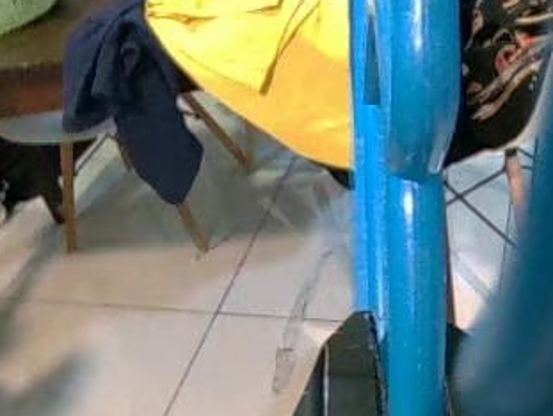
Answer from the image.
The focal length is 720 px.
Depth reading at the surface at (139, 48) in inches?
34.2 in
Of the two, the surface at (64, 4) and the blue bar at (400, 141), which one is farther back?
the surface at (64, 4)
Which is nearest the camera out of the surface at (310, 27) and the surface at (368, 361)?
the surface at (368, 361)
